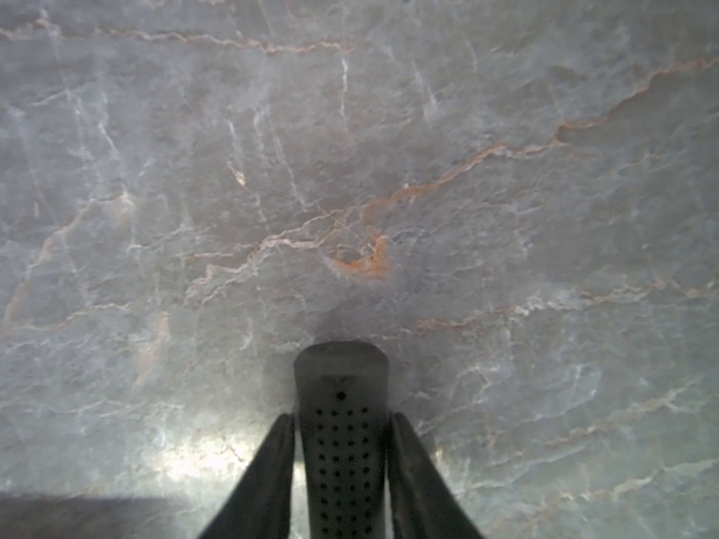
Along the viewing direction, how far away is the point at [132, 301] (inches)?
about 3.8 inches
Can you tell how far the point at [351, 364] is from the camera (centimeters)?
about 8.6 centimeters
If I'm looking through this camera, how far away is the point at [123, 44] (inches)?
about 3.5 inches
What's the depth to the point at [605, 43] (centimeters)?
about 9.3 centimeters
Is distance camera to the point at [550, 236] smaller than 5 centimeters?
no
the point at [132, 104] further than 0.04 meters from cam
yes
